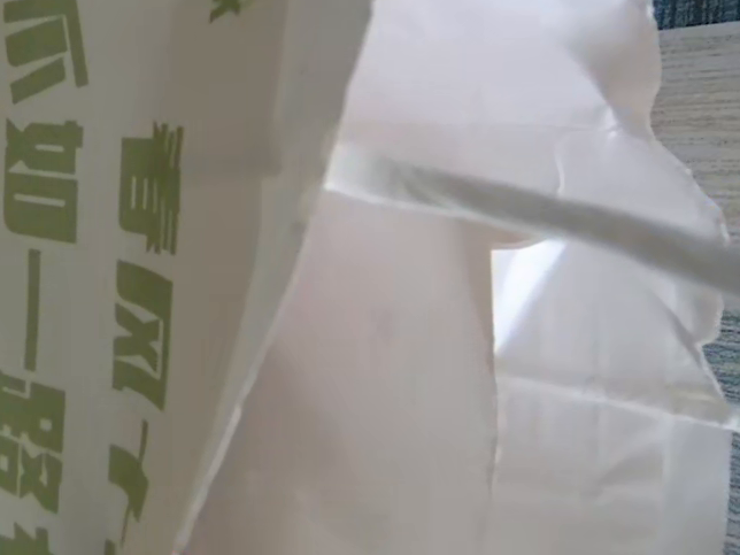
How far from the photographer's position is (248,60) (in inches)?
3.53

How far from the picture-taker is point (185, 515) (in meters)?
0.083

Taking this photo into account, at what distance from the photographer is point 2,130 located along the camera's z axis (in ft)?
0.370

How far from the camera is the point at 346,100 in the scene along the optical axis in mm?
84

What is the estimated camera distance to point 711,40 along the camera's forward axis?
2.708 feet

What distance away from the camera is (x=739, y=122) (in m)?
0.812
